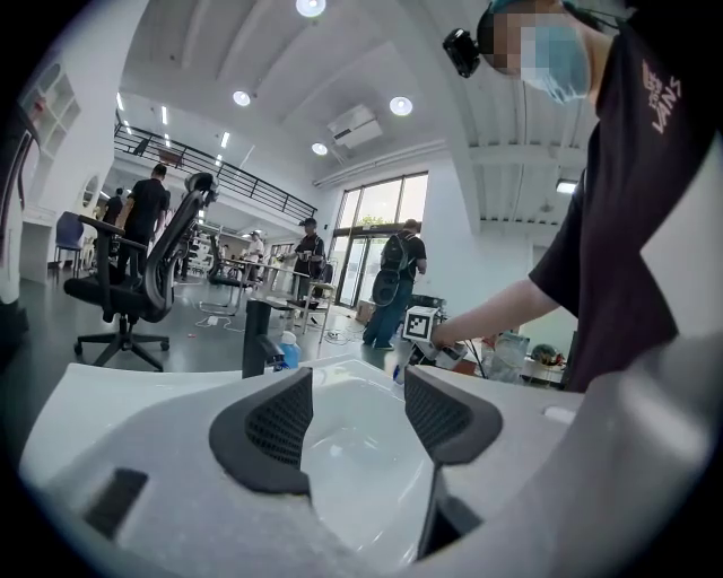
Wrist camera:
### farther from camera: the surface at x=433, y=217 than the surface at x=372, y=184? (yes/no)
No.

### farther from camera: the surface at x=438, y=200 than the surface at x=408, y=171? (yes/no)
No.

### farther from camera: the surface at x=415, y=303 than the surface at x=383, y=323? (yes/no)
Yes.

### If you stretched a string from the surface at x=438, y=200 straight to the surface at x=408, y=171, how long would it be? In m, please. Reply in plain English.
About 1.7 metres, straight-line.

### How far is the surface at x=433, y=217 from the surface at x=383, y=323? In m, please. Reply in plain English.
3.0 metres

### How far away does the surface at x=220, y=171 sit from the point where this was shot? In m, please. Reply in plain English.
3.8 metres from the camera.

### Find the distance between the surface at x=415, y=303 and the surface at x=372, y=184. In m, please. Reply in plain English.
It's about 4.7 metres.

